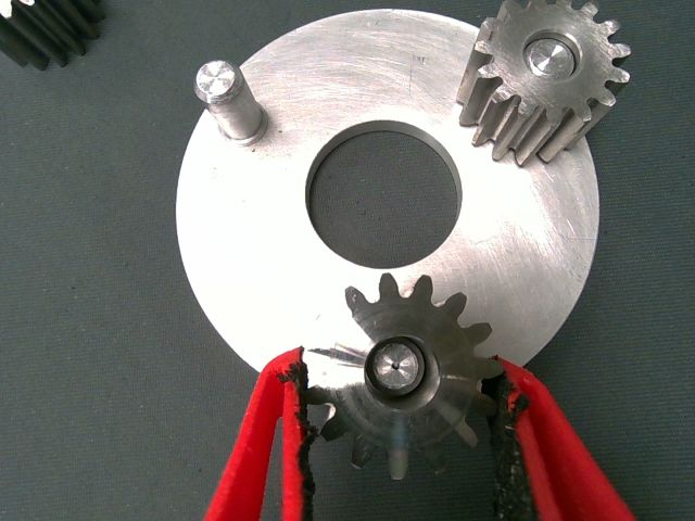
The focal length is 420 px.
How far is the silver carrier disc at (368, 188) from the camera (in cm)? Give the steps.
Physical size ≈ 13.3 cm
Edge pixels: (178, 193), (595, 183)
Apparent size = √((595 − 178)² + (193 − 183)²) = 417 px
Depth = focal length × physical size ÷ apparent size = 420 × 13.3 ÷ 417 = 13.4 cm
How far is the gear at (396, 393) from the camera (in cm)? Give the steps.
Physical size ≈ 3.9 cm
Edge pixels: (355, 466), (451, 296)
Apparent size = √((451 − 355)² + (466 − 296)²) = 195 px
Depth = focal length × physical size ÷ apparent size = 420 × 3.9 ÷ 195 = 8.4 cm
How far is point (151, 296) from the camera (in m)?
0.14
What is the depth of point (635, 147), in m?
0.14
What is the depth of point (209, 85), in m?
0.11
